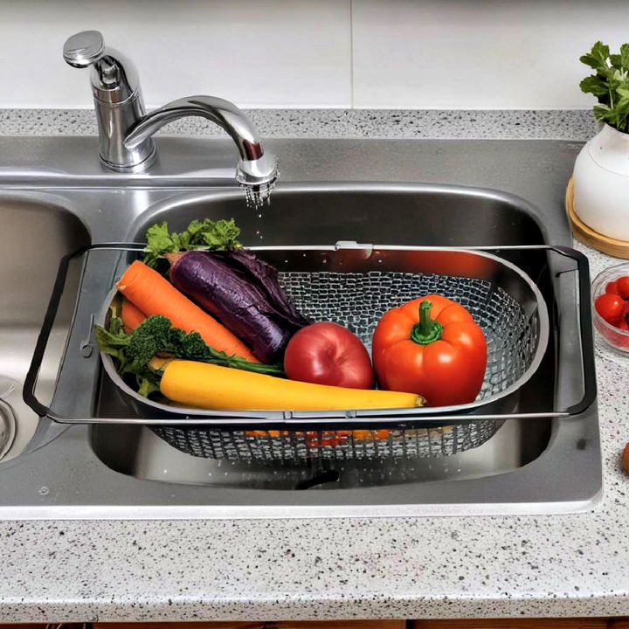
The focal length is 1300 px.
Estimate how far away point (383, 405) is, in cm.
98.7
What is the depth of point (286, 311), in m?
1.085
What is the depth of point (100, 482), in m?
0.982
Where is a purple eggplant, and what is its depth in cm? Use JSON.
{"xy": [240, 298], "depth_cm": 107.4}
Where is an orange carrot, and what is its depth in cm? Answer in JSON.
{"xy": [177, 309], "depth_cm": 107.3}
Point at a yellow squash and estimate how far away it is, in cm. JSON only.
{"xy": [264, 390], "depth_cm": 101.0}
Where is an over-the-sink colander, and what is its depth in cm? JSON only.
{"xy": [359, 307], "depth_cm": 117.1}
